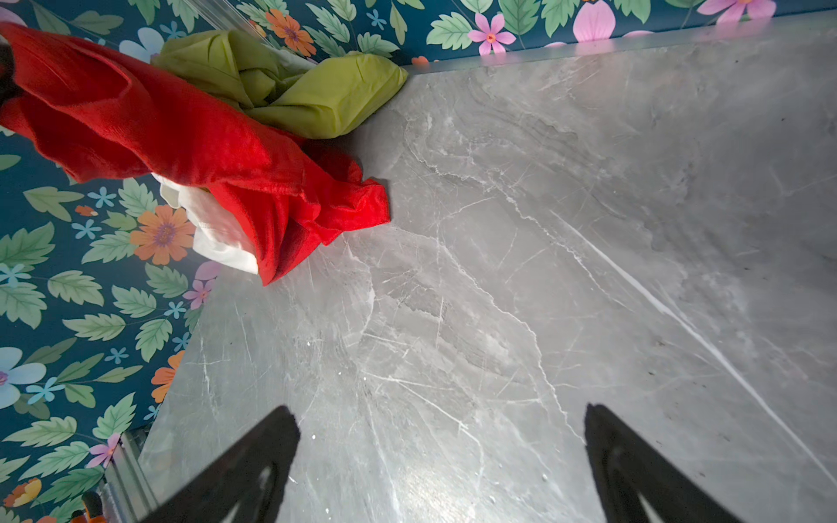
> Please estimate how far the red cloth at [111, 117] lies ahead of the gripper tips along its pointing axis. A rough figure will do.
169 mm
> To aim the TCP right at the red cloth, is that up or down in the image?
Up
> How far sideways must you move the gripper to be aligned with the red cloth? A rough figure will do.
Left: 231 mm
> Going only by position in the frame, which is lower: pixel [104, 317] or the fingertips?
The fingertips
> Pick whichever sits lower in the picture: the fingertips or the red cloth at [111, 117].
The fingertips
